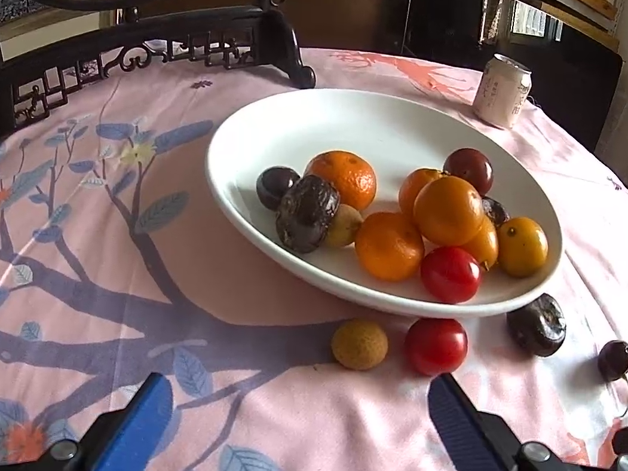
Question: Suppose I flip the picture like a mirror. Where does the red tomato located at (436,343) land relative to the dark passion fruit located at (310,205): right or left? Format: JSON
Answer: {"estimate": "left"}

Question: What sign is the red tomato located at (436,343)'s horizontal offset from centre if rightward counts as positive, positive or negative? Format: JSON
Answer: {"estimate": "positive"}

